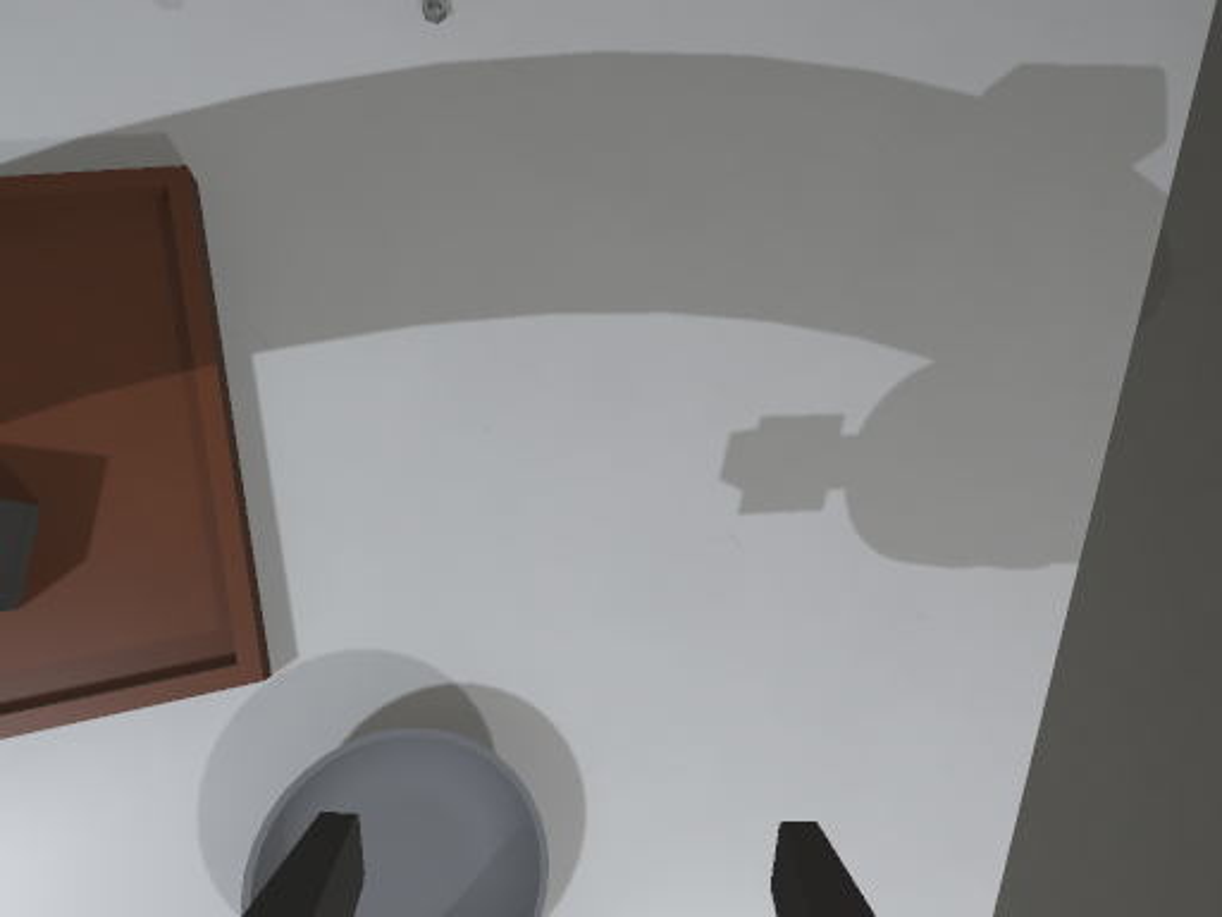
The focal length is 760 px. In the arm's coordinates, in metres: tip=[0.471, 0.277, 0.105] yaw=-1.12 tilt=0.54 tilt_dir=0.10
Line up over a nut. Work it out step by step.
Nut: pixel (433, 15)
Spot straight below the gripper: (487, 684)
Offset right in the picture ≈ -0.040 m
Offset up in the picture ≈ 0.292 m
Picture right, in the arm's axes = (cos(yaw), sin(yaw)) = (cos(-1.12), sin(-1.12)) = (0.436, -0.900)
Picture up, in the arm's axes = (-sin(yaw), cos(yaw)) = (0.900, 0.436)
Move = offset right × picture right + offset up × picture up = -0.040 × (0.436, -0.900) + 0.292 × (0.900, 0.436) = (0.245, 0.163) m
Goal = tip + move = (0.471, 0.277) + (0.245, 0.163) = (0.716, 0.440) m
Length of the move = √(0.245² + 0.163²) = 0.294 m
Already lined up (within 0.02 m)? 0.294 ≥ 0.02, so no
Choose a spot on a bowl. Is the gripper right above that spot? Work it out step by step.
Bowl: pixel (418, 827)
Spot straight below the gripper: (487, 684)
Offset right in the picture ≈ -0.023 m
Offset up in the picture ≈ -0.053 m
Picture right, in the arm's axes = (cos(yaw), sin(yaw)) = (cos(-1.12), sin(-1.12)) = (0.436, -0.900)
Picture up, in the arm's axes = (-sin(yaw), cos(yaw)) = (0.900, 0.436)
Move = offset right × picture right + offset up × picture up = -0.023 × (0.436, -0.900) + (-0.053) × (0.900, 0.436) = (-0.058, -0.002) m
Goal = tip + move = (0.471, 0.277) + (-0.058, -0.002) = (0.413, 0.275) m
Length of the move = √((-0.058)² + (-0.002)²) = 0.058 m
Lined up (within 0.02 m)? 0.058 ≥ 0.02, so no
